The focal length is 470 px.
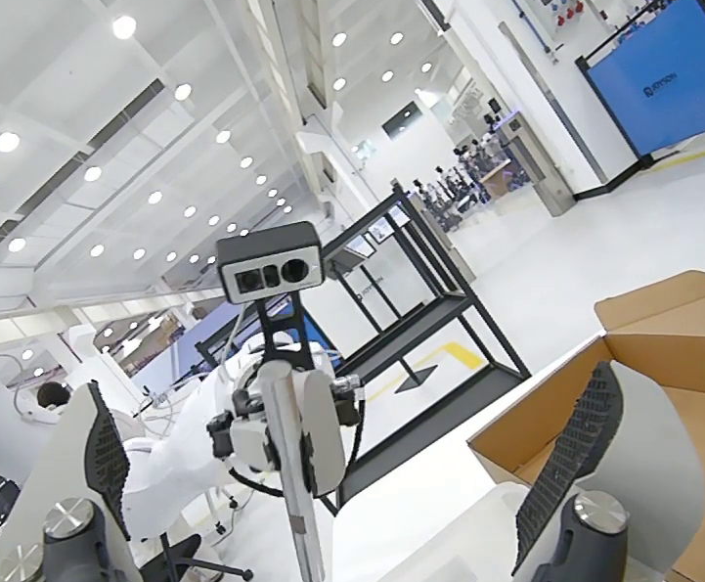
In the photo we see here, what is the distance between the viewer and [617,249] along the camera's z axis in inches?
115.60

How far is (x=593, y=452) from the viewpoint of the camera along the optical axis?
8.0 cm

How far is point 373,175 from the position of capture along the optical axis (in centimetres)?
570.8

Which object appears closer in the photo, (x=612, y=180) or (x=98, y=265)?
(x=612, y=180)

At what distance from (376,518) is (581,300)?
2334mm

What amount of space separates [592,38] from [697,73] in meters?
0.928

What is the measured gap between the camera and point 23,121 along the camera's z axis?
13.056 ft

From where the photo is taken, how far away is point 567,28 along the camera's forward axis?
3.914 meters

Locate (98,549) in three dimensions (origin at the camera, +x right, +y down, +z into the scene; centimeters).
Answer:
(-4.2, 4.3, 7.2)

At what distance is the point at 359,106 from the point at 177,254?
2.902m

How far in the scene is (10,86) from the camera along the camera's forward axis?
3.754 meters

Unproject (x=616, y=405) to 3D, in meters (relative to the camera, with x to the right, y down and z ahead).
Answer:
(0.047, 0.021, 0.083)

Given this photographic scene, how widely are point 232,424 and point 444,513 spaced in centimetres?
40.0

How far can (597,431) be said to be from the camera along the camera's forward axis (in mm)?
82

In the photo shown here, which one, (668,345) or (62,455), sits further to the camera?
(668,345)

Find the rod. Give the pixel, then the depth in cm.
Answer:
(298,499), 21.9 cm

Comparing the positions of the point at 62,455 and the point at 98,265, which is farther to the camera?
the point at 98,265

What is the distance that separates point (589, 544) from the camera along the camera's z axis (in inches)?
2.58
